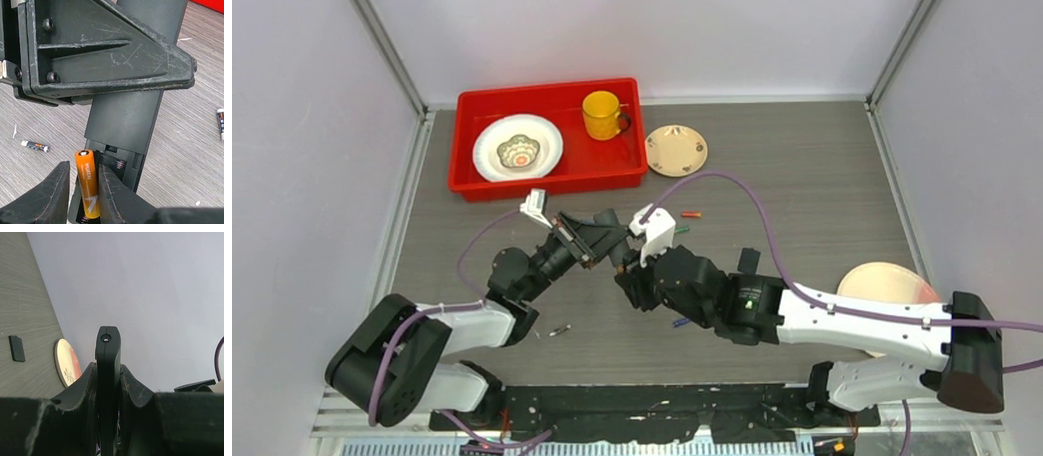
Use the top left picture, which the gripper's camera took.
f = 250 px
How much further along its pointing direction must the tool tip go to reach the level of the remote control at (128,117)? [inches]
0.6 inches
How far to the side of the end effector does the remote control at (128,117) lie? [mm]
right: 25 millimeters
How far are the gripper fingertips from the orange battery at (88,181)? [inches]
0.4 inches
